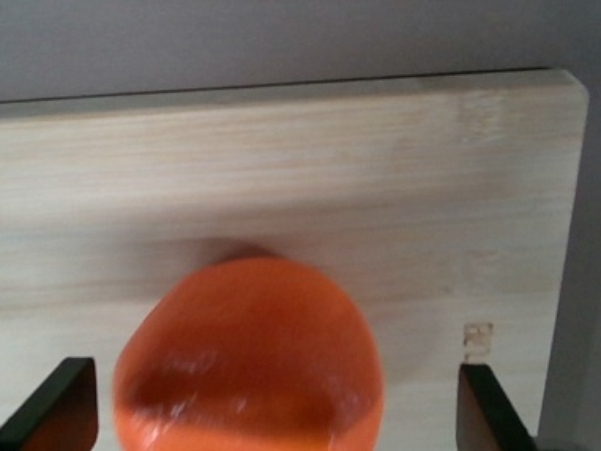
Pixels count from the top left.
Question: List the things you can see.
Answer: Rounded orange-red object, pale wooden board, two gripper fingers, grey surface

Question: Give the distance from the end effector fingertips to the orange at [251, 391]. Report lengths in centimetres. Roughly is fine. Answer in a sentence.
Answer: Distance is 2 cm.

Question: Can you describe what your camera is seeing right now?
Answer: A shiny, rounded orange-red object sits over a pale wooden board with a visible grain. Dark gripper fingers show at the lower left and lower right, and the surface around the board is plain grey.

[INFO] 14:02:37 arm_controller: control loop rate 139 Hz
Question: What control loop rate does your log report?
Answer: 139 Hz

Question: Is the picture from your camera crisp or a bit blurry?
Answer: It is a bit blurry, with soft detail throughout.

